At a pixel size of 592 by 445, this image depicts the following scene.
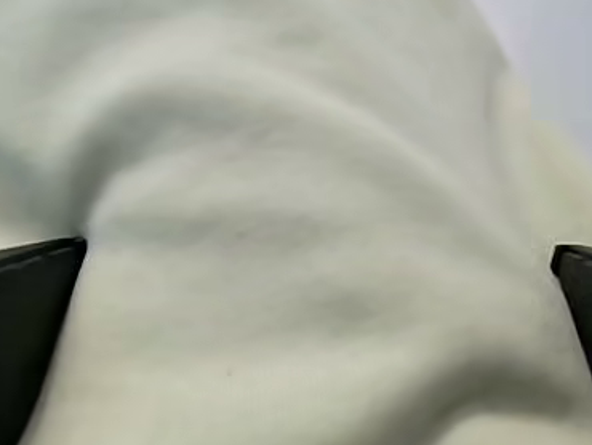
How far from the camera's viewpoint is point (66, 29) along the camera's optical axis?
0.108 m

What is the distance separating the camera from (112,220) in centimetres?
9.0

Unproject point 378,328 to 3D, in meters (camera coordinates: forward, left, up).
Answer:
(0.074, -0.013, -0.016)

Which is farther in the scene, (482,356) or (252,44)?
(252,44)

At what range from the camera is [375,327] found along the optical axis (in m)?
0.074

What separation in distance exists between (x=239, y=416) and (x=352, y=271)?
2.7 centimetres

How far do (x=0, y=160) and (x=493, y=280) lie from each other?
98mm

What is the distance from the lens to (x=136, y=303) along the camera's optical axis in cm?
8.3

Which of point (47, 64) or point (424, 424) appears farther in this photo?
point (47, 64)

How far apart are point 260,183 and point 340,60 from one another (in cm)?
3.7

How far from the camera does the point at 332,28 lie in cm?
10.9

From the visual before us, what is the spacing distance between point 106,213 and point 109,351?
0.025 metres

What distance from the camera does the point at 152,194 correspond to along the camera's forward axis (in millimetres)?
89

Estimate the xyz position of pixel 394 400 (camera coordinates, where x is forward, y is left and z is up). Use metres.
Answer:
(0.069, -0.014, -0.026)

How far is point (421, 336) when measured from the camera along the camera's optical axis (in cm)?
7.3

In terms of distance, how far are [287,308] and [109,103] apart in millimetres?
54

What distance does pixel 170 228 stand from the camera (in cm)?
8.6

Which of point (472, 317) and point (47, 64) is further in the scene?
point (47, 64)

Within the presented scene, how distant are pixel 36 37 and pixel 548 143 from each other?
12.1 cm

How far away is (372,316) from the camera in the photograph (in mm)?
75

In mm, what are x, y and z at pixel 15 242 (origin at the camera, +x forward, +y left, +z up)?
(98, 54, -4)
